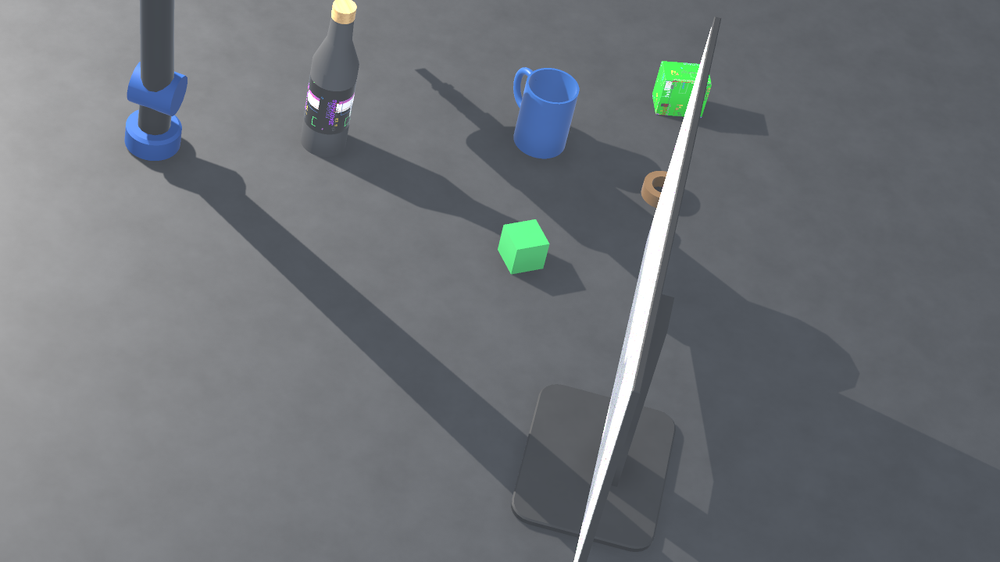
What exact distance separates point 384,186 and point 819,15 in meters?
0.78

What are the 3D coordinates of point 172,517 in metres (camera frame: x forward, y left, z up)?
(2.686, 0.366, -0.265)

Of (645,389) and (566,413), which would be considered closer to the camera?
(645,389)

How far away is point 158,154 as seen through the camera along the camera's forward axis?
306.2 cm

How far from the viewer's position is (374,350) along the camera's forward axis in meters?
2.91

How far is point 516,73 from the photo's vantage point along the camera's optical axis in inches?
126.30

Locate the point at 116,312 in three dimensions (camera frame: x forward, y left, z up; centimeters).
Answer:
(288.3, 45.9, -3.8)

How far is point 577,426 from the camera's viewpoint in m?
2.87

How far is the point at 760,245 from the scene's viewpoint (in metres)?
3.15

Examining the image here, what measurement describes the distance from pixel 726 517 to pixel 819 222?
1.795 ft

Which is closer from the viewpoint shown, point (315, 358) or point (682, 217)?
point (315, 358)

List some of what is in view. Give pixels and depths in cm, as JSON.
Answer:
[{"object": "mug", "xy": [544, 111], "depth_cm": 314.1}, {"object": "cube", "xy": [523, 247], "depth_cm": 301.4}]

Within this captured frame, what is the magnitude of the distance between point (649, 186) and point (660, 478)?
490 mm

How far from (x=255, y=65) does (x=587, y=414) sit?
0.72 metres

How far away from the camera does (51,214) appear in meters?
2.98

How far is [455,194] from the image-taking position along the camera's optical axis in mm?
3124

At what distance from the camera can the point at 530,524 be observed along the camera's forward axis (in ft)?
9.06

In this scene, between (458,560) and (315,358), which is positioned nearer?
(458,560)
